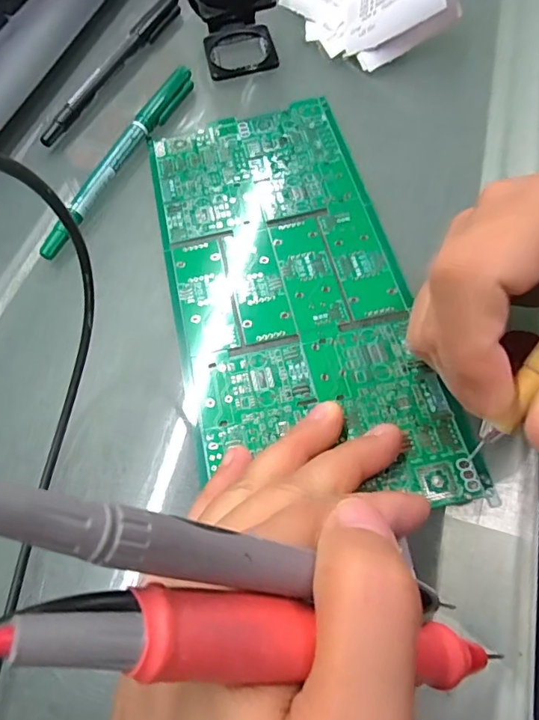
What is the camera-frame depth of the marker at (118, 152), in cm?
25.9
